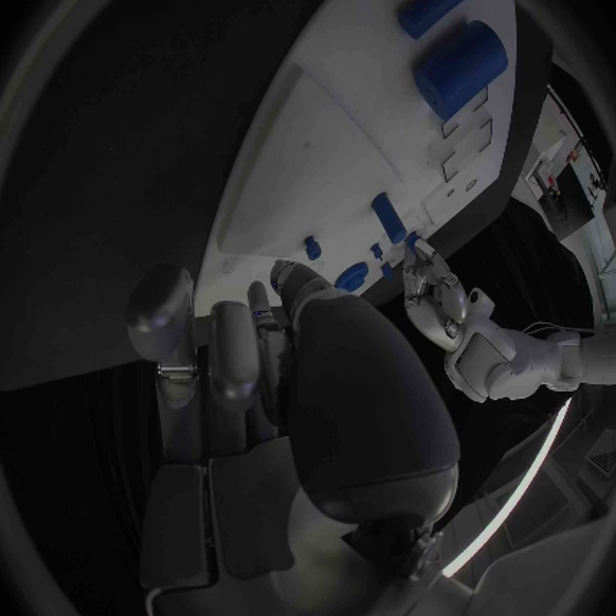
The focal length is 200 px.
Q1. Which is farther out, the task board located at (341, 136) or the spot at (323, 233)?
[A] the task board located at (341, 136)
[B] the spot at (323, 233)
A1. [B]

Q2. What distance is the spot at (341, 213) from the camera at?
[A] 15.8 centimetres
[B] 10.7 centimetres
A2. [A]

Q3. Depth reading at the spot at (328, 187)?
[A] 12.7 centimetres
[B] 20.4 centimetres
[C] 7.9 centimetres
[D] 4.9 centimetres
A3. [A]

